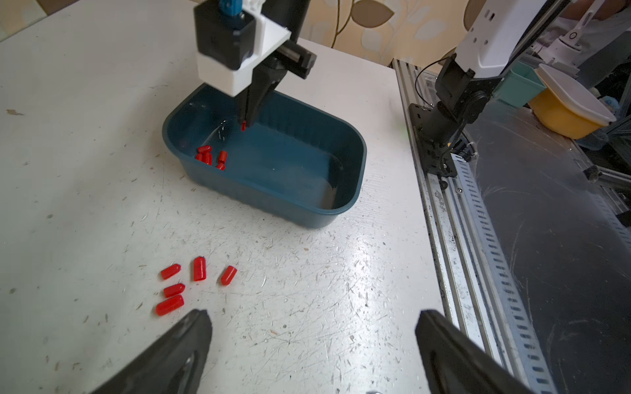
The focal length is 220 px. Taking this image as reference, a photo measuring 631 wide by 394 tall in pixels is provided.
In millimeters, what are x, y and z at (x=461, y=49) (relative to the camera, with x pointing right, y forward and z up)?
(230, 344, 213)

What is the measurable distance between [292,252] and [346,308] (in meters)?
0.089

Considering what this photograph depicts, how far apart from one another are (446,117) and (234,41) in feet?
1.328

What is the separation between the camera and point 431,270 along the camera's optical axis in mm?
316

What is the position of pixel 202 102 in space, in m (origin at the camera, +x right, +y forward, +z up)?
(-0.157, 0.309, 0.120)

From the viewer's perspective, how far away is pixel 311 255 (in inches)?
11.11

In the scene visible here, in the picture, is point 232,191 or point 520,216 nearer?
point 232,191

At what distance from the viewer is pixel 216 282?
0.786 ft

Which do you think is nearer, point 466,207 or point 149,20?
point 466,207

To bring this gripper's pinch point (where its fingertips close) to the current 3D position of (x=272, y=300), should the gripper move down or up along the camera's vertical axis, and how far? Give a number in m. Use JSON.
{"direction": "down", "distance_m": 0.060}

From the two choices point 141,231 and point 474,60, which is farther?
point 474,60

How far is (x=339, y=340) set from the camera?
0.241 meters

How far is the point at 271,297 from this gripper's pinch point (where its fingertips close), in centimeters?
16.8

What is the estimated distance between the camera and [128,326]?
0.203m

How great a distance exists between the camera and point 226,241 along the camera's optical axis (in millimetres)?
264

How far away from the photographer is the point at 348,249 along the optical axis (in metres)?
0.300

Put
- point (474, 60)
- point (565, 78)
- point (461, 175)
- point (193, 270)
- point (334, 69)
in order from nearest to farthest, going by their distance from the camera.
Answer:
point (193, 270) → point (474, 60) → point (461, 175) → point (334, 69) → point (565, 78)

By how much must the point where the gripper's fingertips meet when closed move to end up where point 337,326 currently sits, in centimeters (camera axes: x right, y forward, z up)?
(2.5, 15.2, -8.8)

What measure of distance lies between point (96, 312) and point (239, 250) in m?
0.132

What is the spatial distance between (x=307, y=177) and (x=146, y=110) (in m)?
0.261

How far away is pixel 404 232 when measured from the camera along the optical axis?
0.337 metres

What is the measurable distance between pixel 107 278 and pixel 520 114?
98.5cm

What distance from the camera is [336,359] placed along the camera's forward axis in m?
0.231

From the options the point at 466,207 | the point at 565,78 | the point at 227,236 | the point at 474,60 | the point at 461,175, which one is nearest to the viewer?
the point at 227,236

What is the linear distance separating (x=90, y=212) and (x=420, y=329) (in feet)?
1.091

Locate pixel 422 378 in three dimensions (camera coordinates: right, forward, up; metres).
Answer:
(0.118, 0.242, -0.189)

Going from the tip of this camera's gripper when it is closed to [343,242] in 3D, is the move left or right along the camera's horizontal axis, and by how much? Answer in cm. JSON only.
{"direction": "right", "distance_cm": 3.9}
